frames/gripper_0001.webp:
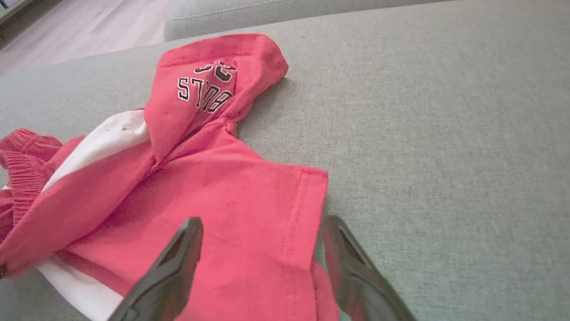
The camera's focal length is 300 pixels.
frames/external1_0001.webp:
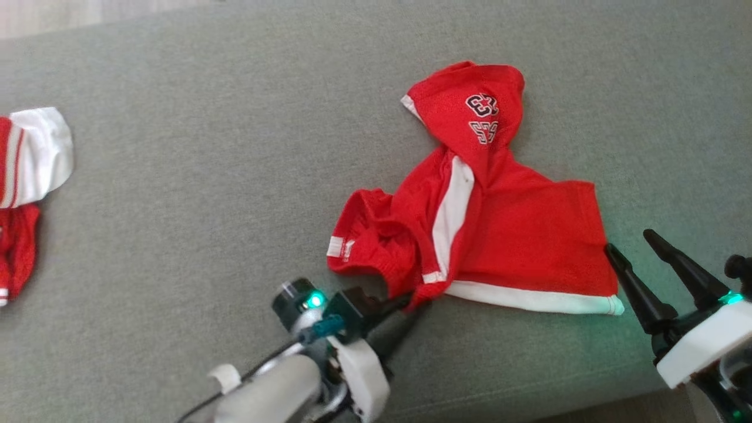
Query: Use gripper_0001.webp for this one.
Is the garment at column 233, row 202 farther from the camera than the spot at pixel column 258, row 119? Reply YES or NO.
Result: NO
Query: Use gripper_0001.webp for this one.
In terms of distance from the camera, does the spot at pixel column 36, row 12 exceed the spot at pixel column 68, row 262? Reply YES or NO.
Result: YES
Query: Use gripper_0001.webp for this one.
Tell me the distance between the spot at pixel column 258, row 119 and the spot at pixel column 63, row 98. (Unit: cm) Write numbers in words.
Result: Twenty-seven centimetres
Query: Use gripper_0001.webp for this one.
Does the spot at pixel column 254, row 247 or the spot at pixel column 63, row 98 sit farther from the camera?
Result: The spot at pixel column 63, row 98
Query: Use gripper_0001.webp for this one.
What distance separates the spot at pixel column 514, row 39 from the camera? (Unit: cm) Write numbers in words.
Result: Thirty centimetres
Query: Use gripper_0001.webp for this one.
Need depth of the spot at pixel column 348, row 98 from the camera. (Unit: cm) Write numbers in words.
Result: Twenty-six centimetres
